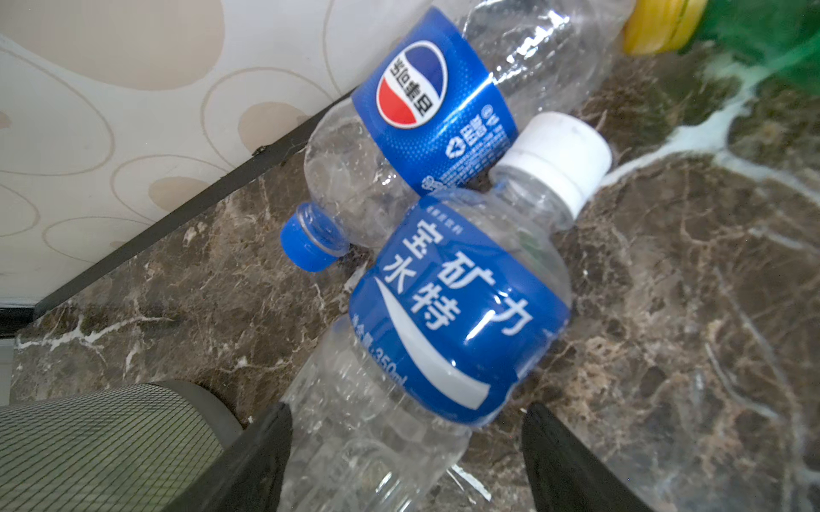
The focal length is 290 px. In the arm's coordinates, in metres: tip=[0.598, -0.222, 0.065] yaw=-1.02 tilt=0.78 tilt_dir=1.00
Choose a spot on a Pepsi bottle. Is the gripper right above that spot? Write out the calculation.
Pepsi bottle: pixel (426, 112)
Going straight down, the gripper lands at: (404, 421)
Gap right in the picture: about 0.015 m
Gap up in the picture: about 0.094 m
Picture right, in the arm's axes = (cos(yaw), sin(yaw)) = (cos(-1.02), sin(-1.02)) = (0.523, -0.852)
Picture up, in the arm's axes = (-sin(yaw), cos(yaw)) = (0.852, 0.523)
Move = gap right * picture right + gap up * picture up = 0.015 * (0.523, -0.852) + 0.094 * (0.852, 0.523) = (0.088, 0.036) m
New position = tip + move = (0.598, -0.222) + (0.088, 0.036) = (0.686, -0.186) m
Length of the move = sqrt(0.088^2 + 0.036^2) = 0.095 m
Lined up (within 0.02 m)? 0.095 >= 0.02, so no
